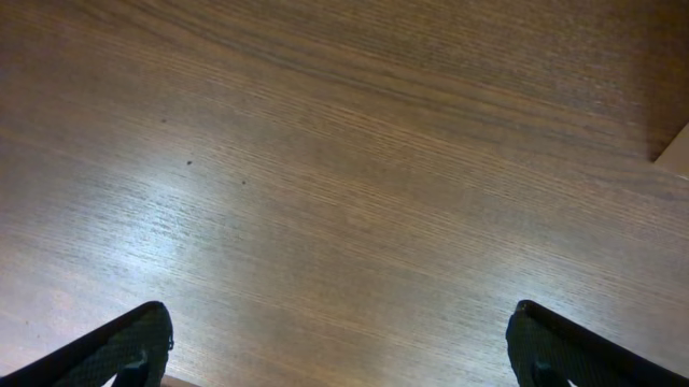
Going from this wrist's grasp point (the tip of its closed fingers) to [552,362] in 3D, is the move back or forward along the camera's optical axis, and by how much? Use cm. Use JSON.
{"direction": "back", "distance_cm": 1.8}

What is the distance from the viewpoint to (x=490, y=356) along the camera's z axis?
268 millimetres

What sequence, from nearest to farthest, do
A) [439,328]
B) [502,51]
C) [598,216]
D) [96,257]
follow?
[502,51] < [598,216] < [439,328] < [96,257]

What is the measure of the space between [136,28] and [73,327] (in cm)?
27.9

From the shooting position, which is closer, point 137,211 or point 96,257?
point 137,211

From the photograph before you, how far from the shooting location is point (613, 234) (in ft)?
0.731

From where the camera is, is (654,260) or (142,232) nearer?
(654,260)

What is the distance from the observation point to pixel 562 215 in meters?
0.223

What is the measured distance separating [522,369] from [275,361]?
259mm

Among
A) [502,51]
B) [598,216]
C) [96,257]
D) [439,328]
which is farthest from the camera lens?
[96,257]

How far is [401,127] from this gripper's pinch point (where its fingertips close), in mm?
149

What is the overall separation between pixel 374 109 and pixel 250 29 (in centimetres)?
8.9

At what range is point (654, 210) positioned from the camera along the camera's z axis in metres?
0.214

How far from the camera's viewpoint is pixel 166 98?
0.234m

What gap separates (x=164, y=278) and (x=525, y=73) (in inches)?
11.91

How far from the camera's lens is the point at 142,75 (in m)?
0.231

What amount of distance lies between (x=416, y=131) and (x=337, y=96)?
0.176 ft

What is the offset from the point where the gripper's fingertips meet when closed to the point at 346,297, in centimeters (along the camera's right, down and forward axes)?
(0.1, 4.5, 17.3)

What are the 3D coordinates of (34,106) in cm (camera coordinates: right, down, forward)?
(-22.4, -6.3, 25.0)

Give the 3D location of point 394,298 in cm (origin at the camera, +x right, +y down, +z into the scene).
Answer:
(3.7, 7.8, 26.2)

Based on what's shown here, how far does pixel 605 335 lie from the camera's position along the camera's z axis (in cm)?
24.9

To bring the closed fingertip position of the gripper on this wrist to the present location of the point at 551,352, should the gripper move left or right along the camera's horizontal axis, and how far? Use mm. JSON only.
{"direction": "right", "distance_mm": 47}

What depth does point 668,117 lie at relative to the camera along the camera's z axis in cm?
19.6

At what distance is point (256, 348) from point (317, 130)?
19.8 centimetres

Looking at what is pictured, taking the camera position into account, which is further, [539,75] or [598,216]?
[598,216]

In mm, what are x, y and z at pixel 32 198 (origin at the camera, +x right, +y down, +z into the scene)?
(-252, 3, 278)

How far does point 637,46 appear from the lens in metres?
0.186
